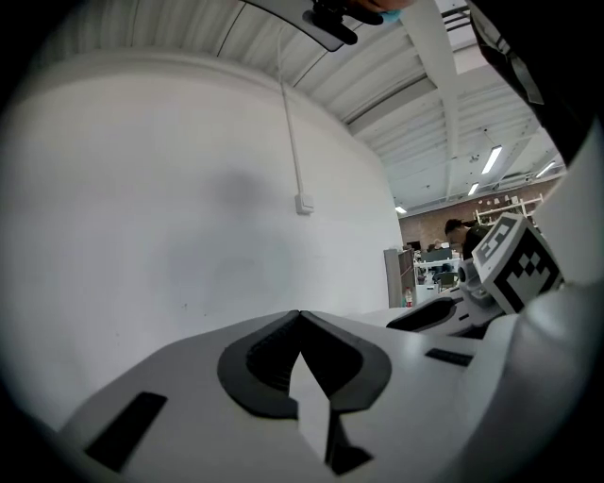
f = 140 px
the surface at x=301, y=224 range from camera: 67.3 centimetres
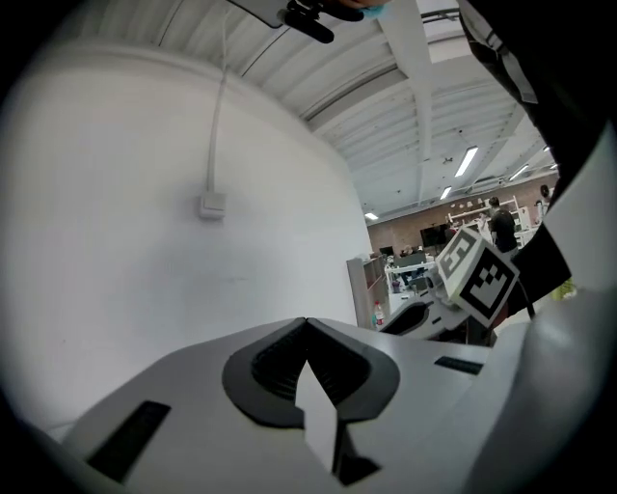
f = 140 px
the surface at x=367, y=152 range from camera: 206.8 centimetres
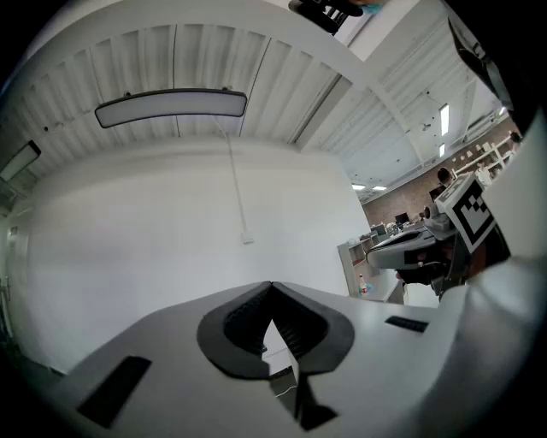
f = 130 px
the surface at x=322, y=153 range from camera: 202.3 centimetres
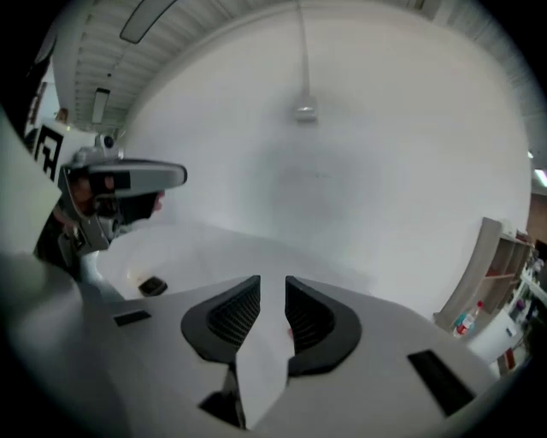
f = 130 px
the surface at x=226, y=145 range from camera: 60.1 centimetres
